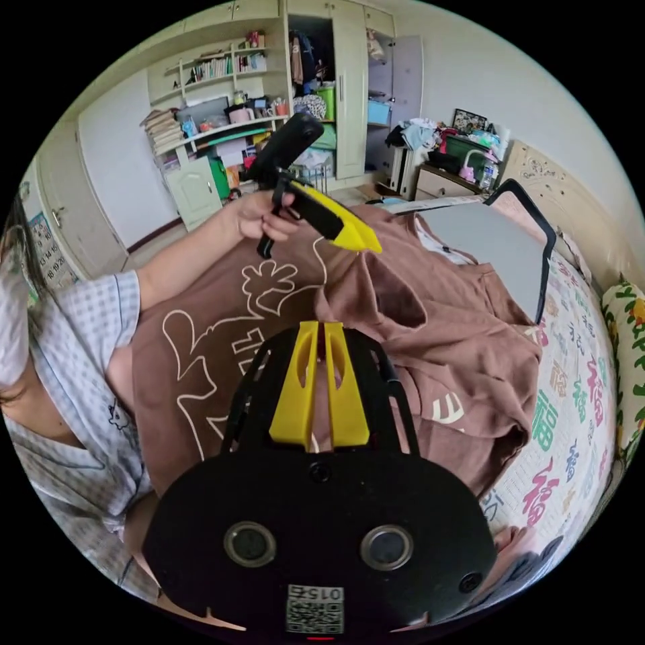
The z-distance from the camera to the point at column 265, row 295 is 12 in.
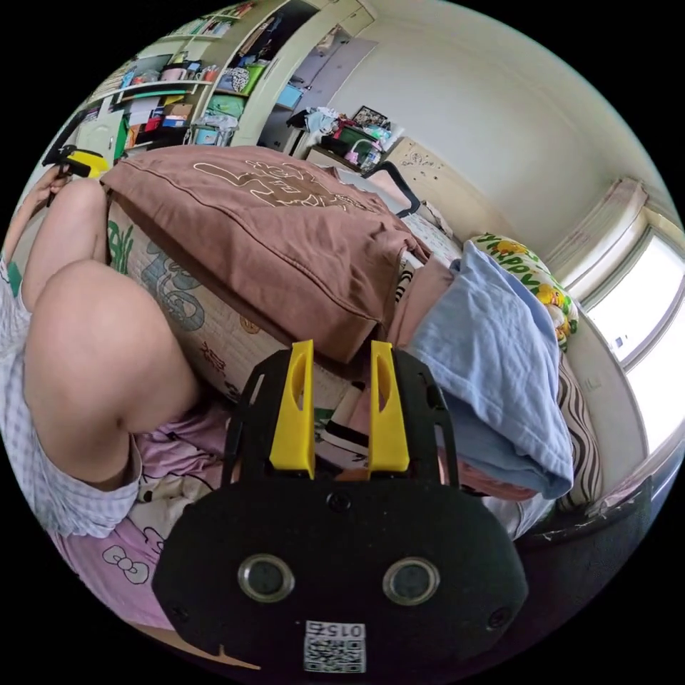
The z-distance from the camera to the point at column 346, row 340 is 9 in.
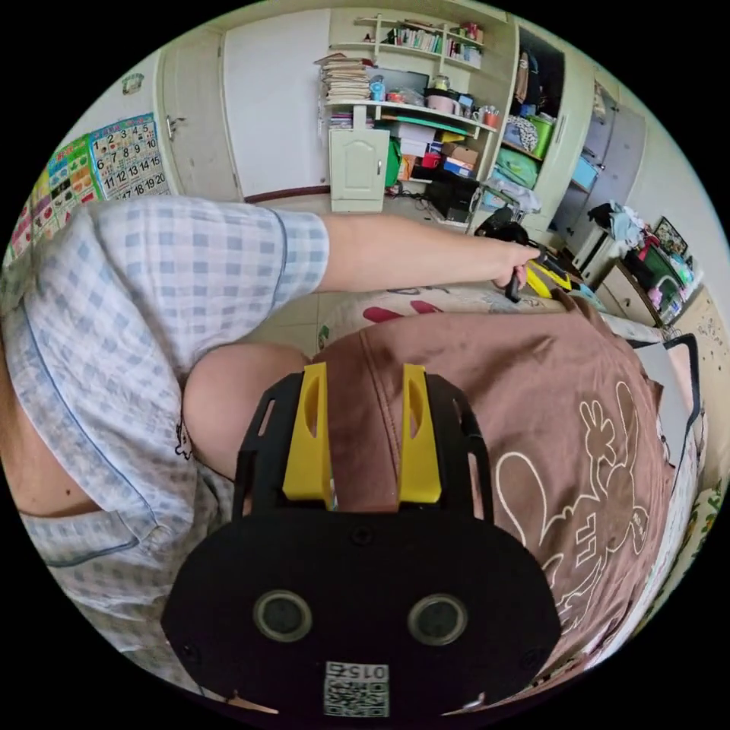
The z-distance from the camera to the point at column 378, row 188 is 55 in.
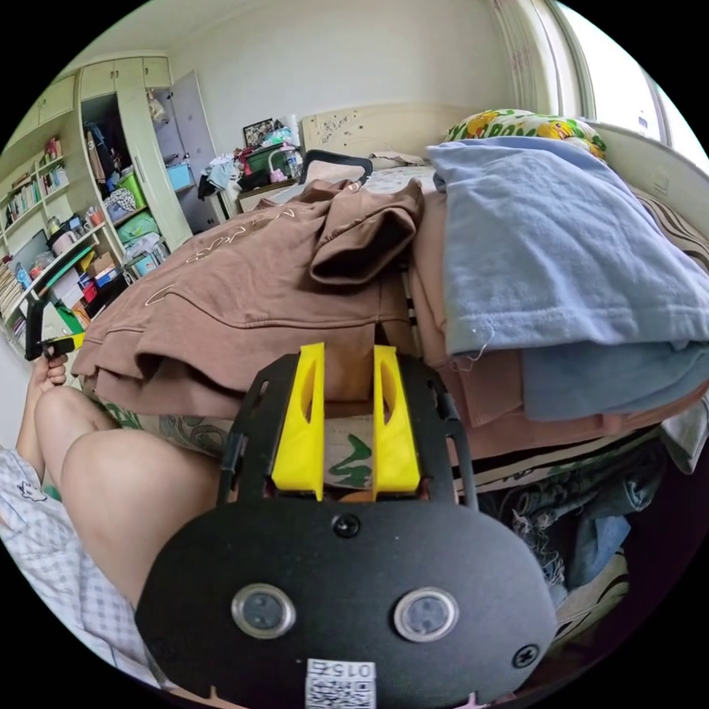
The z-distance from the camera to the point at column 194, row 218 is 90 in.
